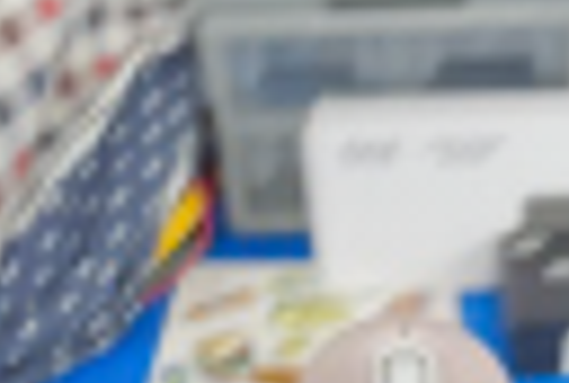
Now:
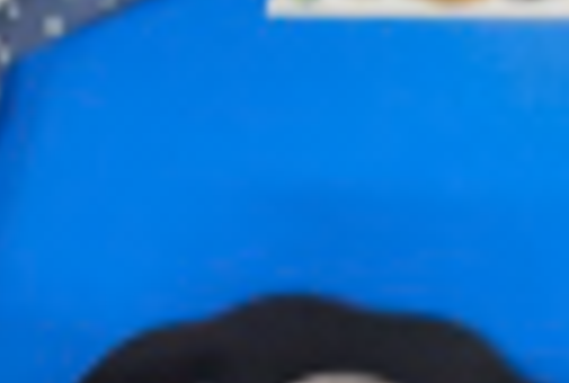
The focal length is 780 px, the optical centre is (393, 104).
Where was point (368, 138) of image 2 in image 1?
out of view
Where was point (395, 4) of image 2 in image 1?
out of view
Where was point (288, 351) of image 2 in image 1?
out of view
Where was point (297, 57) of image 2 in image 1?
out of view
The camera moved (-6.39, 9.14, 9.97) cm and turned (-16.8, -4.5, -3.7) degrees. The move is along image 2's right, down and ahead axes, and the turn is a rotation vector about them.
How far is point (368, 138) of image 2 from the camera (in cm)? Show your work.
In image 1: out of view, so can't triangulate
Depth by eye: about 34.6 cm
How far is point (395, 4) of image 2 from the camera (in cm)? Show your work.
In image 1: out of view, so can't triangulate
Depth by eye: about 42.0 cm
